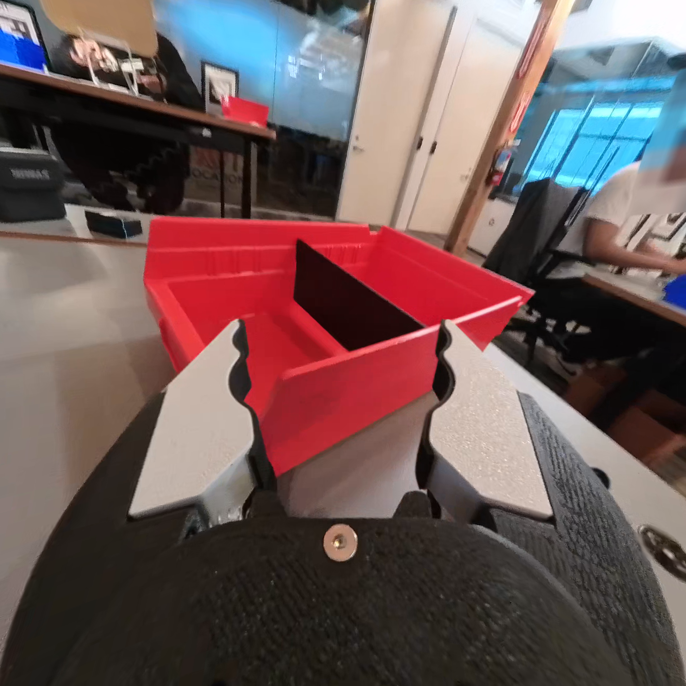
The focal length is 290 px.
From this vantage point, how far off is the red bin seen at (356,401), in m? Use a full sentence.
The distance between the lens and the red bin seen at (356,401) is 0.170 m.
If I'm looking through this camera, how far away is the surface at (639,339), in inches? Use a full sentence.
The camera is separated from the surface at (639,339) by 50.9 in.
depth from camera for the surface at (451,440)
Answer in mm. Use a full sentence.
The depth of the surface at (451,440) is 73 mm.
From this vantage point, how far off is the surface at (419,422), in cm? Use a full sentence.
The surface at (419,422) sits 25.0 cm from the camera.
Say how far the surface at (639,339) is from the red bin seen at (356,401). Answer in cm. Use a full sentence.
The segment joining the surface at (639,339) and the red bin seen at (356,401) has a length of 173.8 cm.
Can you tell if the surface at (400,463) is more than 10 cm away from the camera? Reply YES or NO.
YES
